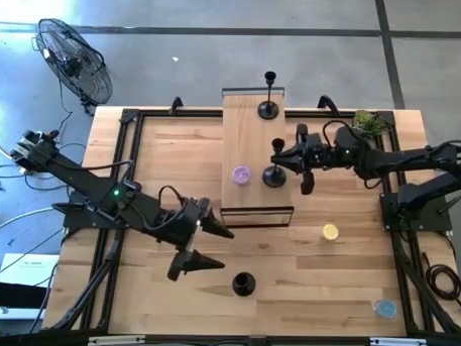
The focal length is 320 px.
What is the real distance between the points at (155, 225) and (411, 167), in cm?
58.4
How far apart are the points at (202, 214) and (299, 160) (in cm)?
27.7
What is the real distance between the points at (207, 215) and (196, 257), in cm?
10.6
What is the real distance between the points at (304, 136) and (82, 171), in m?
0.533
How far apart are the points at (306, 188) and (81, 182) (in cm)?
49.7
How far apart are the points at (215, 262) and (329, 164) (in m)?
0.387
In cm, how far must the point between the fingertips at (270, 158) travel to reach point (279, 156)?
2.4
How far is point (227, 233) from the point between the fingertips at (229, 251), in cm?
3.9
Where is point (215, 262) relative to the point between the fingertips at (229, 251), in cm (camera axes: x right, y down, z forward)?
-2.5, 1.2, -3.6
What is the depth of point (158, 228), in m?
0.624
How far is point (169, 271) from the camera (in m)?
0.576
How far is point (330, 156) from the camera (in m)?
0.817
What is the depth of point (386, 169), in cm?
79.4
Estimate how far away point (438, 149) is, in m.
0.706
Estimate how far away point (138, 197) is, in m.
0.564
